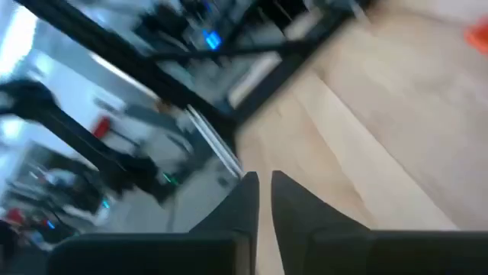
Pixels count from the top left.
To center on the orange basket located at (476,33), the arm must translate right.
The orange basket sits eighteen centimetres from the camera.
To aim directly at the orange basket, the end effector must shift, in its own camera frame, up.
